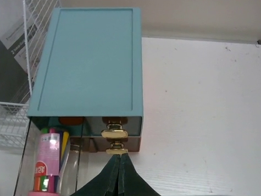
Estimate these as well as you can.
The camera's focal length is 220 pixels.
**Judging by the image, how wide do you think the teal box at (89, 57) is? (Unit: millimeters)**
Just about 163 mm.

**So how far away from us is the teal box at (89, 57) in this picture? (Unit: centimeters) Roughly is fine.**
About 35 cm from the camera.

